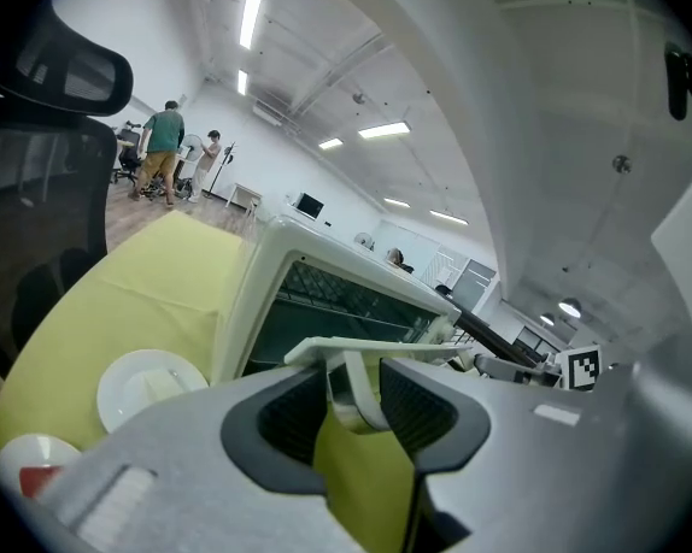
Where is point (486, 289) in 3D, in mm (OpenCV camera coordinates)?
(3714, 370, 4084)

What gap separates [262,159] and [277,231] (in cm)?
591.7

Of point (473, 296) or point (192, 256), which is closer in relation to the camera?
point (192, 256)

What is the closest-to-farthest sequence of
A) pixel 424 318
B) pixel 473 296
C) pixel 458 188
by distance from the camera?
pixel 424 318 → pixel 458 188 → pixel 473 296

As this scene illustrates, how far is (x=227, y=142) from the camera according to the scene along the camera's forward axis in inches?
148.29

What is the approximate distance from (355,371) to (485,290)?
17.903 feet

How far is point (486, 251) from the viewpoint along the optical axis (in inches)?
170.16

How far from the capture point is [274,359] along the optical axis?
9.74 inches

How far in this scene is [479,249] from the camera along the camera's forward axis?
448.9 cm

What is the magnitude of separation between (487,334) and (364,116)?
4466 millimetres

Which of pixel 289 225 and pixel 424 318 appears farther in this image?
pixel 424 318

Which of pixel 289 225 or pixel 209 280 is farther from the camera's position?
pixel 209 280

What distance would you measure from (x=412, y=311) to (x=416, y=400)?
1.117ft

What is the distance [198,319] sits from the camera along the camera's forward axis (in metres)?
0.31

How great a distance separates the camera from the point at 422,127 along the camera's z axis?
260.3cm

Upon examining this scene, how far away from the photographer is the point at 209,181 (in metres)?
3.95

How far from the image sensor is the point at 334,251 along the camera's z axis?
0.16 meters

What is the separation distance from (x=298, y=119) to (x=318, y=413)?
632.9 cm

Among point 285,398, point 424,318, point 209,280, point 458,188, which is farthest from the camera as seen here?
point 458,188

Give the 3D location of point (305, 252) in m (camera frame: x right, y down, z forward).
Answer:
(-0.033, -0.020, 0.148)

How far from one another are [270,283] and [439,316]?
1.094 ft

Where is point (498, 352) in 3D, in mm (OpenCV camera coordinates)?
(689, 352, 644)

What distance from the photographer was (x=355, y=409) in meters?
0.09
